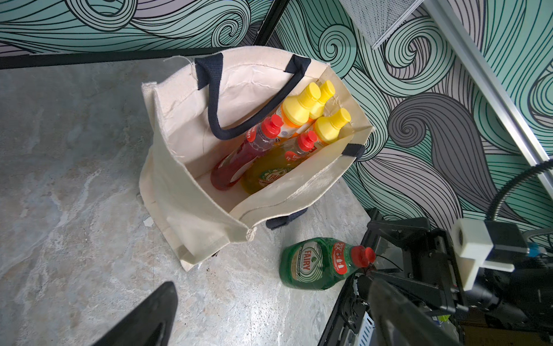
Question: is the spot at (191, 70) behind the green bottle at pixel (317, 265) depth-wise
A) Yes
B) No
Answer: B

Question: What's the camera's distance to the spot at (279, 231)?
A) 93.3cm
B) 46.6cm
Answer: B

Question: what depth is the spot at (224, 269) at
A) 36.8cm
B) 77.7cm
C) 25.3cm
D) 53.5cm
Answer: A

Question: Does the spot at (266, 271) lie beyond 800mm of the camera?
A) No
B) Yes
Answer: A

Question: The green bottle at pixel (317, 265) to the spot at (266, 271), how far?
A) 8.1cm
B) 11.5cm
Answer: B

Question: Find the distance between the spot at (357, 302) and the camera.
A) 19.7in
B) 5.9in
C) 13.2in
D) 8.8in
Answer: A

